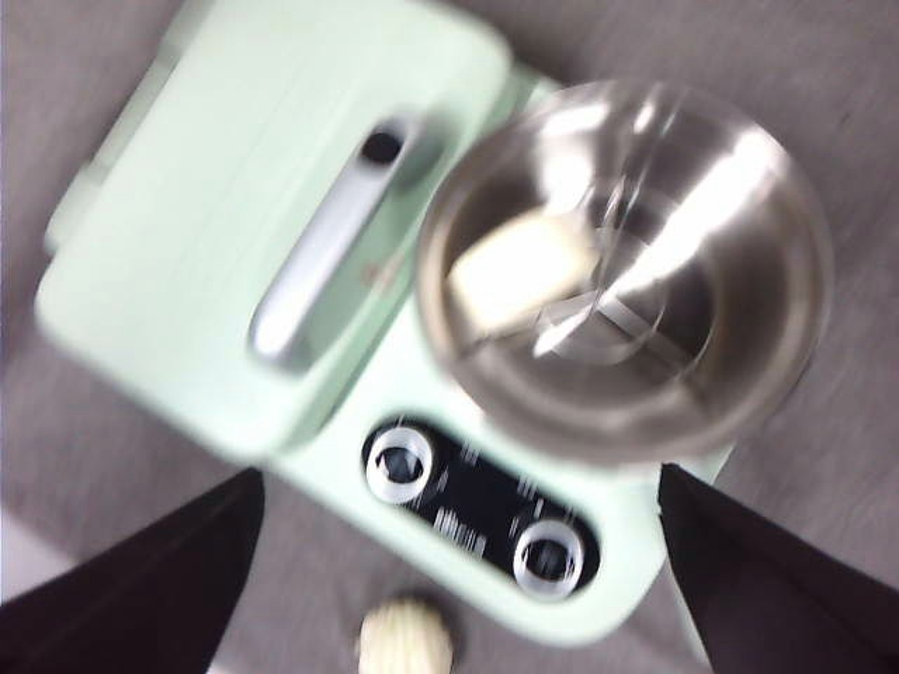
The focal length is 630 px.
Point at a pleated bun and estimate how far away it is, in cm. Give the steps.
Position in the image: (405, 639)
Opposite edges: (360, 636), (450, 636)
Apparent size = 450 - 360 = 90 px
Actual size: about 5.1 cm
Distance = focal length * actual size / apparent size = 630 * 5.1 / 90 = 35.7 cm
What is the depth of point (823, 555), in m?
0.087
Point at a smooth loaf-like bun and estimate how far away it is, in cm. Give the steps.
Position in the image: (520, 268)
Opposite edges: (458, 305), (585, 230)
Apparent size = sqrt((585 - 458)^2 + (305 - 230)^2) = 147 px
Actual size: about 6.2 cm
Distance = focal length * actual size / apparent size = 630 * 6.2 / 147 = 26.6 cm
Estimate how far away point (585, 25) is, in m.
0.393
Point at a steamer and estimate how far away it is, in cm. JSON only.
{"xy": [731, 353], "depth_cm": 25.2}
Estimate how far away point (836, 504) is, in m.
0.355
